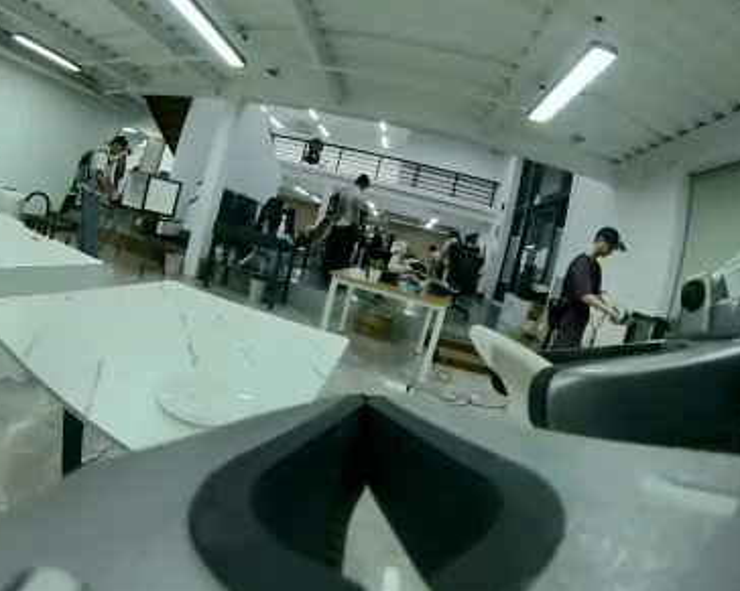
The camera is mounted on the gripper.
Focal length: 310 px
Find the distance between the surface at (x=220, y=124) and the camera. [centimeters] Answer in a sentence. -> In this image, the depth of the surface at (x=220, y=124) is roughly 359.9 centimeters.
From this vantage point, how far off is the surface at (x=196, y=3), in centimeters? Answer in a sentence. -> Along the camera's viewing axis, the surface at (x=196, y=3) is 155.4 centimeters out.
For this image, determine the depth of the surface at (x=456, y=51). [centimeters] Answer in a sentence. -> The distance between the lens and the surface at (x=456, y=51) is 213.7 centimeters.
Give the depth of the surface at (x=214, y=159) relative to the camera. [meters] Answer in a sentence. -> The surface at (x=214, y=159) lies at roughly 3.680 meters from the camera.
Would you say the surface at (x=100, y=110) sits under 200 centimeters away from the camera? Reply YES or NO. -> NO.
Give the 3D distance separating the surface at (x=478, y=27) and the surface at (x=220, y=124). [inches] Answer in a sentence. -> From the surface at (x=478, y=27) to the surface at (x=220, y=124) it is 138.7 inches.
